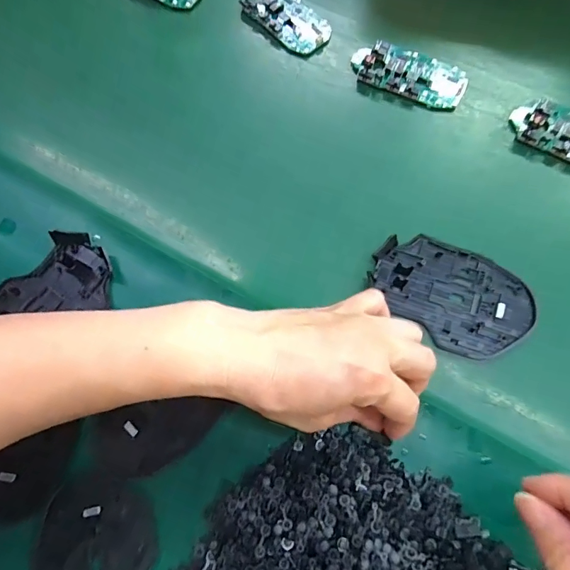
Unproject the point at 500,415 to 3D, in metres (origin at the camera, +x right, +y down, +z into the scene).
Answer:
(0.145, 0.088, 0.274)

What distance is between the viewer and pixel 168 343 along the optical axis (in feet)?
0.660

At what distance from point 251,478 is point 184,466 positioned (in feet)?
0.151

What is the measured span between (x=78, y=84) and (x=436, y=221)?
2.145ft

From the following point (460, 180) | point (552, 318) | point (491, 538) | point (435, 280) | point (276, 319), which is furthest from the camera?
point (460, 180)

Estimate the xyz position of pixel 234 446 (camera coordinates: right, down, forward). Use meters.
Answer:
(-0.033, 0.108, 0.273)

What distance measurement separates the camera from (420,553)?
0.760 feet

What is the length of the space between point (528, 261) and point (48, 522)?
55.8 cm

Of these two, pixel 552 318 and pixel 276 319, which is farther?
pixel 552 318

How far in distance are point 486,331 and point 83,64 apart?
769mm

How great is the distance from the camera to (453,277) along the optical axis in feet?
0.973

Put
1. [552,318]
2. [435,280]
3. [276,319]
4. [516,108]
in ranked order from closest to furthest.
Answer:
[276,319] < [435,280] < [516,108] < [552,318]

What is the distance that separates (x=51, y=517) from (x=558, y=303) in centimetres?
55.6

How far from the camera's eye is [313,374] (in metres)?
0.202

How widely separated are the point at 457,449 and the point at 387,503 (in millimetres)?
59

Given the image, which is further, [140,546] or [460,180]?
[460,180]

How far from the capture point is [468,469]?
0.260 m

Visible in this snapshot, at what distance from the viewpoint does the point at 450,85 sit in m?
0.341

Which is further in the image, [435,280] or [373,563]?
[435,280]

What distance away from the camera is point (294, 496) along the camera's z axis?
0.246 metres

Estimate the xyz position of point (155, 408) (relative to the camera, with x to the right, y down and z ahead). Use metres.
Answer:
(-0.087, 0.083, 0.276)

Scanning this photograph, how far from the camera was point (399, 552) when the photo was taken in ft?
0.748

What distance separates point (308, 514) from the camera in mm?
239
